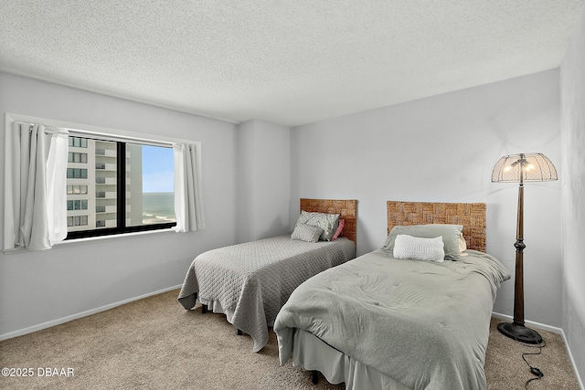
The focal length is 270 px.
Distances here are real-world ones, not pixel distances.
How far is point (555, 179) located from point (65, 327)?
185 inches

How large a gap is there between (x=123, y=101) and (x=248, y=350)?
3060 millimetres

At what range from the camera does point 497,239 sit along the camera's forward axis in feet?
9.04

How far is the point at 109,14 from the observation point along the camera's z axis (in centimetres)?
165

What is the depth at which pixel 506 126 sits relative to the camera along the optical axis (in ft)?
8.83

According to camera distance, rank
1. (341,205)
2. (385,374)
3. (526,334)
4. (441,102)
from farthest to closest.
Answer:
1. (341,205)
2. (441,102)
3. (526,334)
4. (385,374)

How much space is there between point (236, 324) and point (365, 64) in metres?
2.58

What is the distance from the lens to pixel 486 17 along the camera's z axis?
171 centimetres

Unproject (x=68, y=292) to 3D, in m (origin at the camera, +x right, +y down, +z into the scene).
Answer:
(-2.35, 1.02, 2.77)

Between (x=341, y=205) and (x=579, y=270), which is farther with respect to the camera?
(x=341, y=205)

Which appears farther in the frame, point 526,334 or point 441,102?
point 441,102

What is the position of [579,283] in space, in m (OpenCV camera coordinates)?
(1.90, 0.59, 1.75)

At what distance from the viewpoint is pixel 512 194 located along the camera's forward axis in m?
2.67

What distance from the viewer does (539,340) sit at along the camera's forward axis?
228 cm

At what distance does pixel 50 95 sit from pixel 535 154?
4.59 metres

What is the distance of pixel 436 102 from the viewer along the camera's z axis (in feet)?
10.3

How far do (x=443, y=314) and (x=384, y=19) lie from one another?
1.84 metres

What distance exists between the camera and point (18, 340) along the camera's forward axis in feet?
7.93

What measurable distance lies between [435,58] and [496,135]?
116 cm

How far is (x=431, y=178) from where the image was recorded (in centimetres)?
317

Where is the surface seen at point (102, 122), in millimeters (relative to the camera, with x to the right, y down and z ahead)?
(-2138, -814, 2988)

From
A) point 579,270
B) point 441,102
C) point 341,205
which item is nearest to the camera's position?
point 579,270

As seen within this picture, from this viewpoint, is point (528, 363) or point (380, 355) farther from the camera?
point (528, 363)
